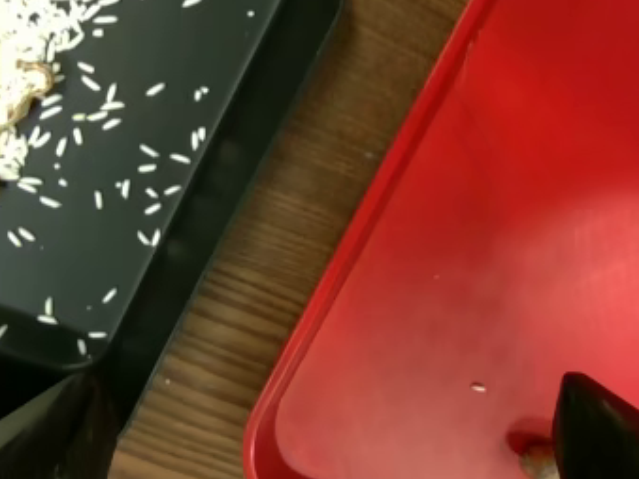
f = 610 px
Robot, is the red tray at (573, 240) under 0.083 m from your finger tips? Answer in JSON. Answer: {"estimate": false}
